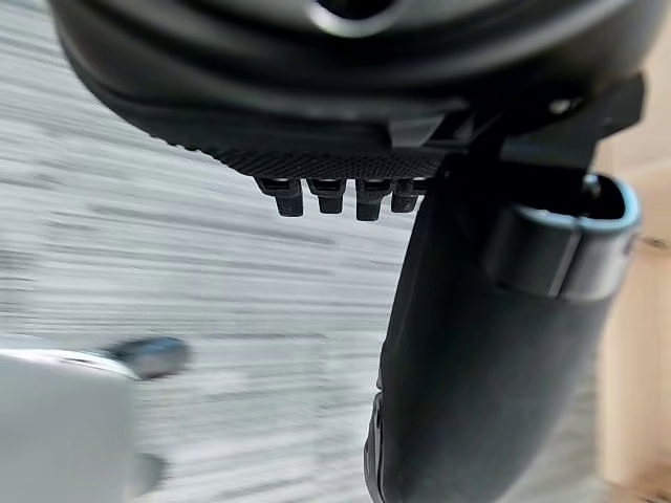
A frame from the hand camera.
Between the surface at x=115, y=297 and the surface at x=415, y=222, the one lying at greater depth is the surface at x=115, y=297.
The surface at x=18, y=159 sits 46.4 cm from the camera.
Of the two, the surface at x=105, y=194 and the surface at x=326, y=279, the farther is the surface at x=326, y=279.
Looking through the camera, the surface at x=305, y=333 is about 64.5 cm away.
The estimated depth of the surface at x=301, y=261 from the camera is 64.8 cm.
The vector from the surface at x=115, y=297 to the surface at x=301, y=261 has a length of 31.8 cm.
